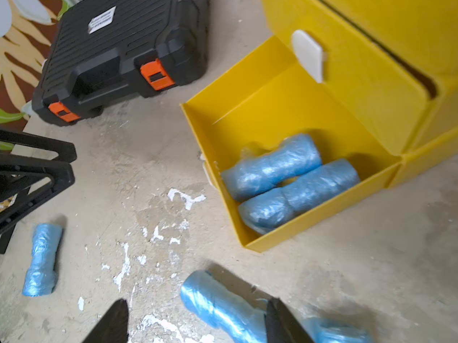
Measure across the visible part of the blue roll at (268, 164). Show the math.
Physical size ≈ 3.2 cm
Opposite edges: (264, 154), (278, 183)
Size in the image = √((278 - 264)² + (183 - 154)²) = 32 px
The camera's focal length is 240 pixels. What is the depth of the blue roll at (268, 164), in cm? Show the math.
Depth = focal length · physical size / size in the image = 240 · 3.2 / 32 = 24.0 cm
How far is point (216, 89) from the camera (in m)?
0.307
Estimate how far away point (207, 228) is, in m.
0.303
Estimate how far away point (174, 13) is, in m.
0.360
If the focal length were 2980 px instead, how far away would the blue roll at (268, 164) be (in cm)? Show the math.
Depth = focal length · physical size / size in the image = 2980 · 3.2 / 32 = 298.0 cm
